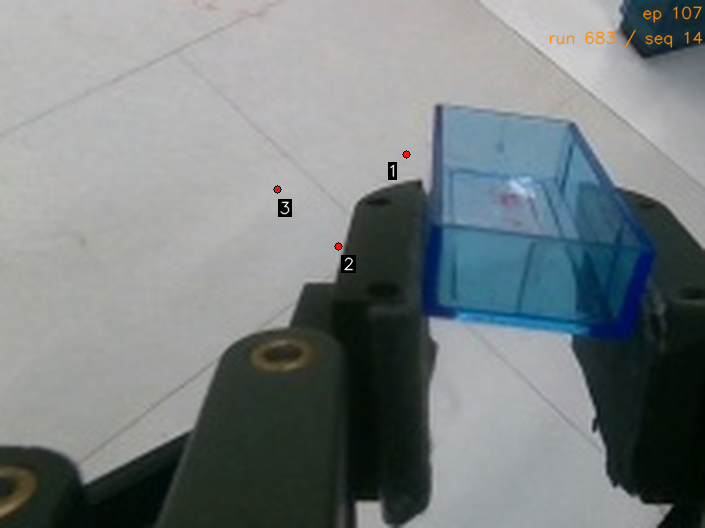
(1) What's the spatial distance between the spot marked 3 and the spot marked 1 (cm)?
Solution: ~4.2 centimeters
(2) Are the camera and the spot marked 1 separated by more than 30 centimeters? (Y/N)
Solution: N
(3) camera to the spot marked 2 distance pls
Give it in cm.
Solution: About 21.3 centimeters.
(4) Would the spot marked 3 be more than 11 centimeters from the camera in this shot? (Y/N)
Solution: Y
